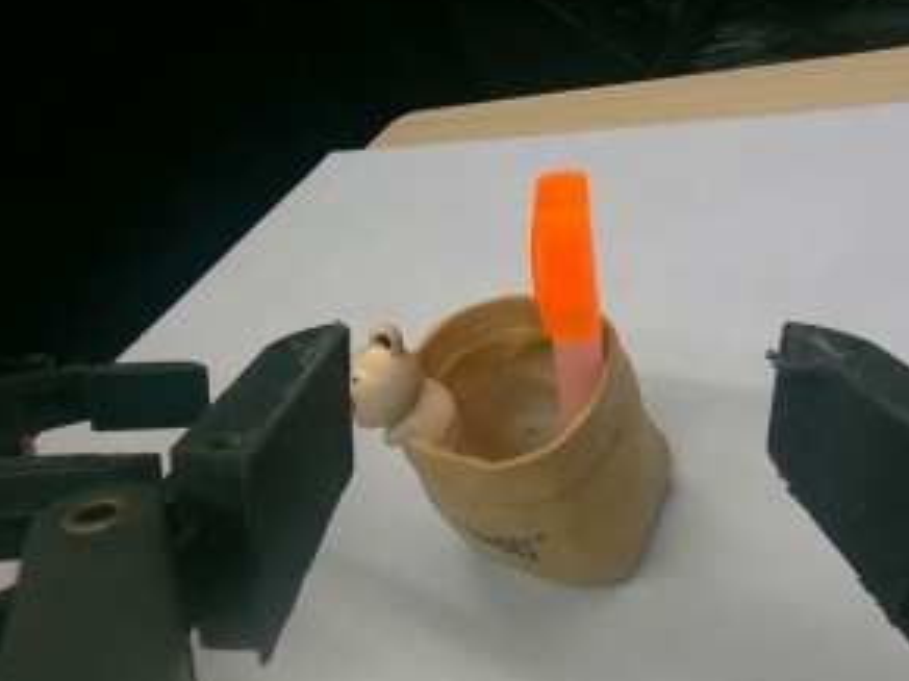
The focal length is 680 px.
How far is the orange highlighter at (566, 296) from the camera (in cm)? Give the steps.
True span ≈ 1.4 cm
Edge pixels: (537, 299), (593, 294)
Span in pixels = √((593 - 537)² + (299 - 294)²) = 56 px
Distance = focal length × true span / span in pixels = 680 × 1.4 / 56 = 17.0 cm
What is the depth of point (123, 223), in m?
1.046
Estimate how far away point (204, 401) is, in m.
0.254
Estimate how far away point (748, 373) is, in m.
0.264
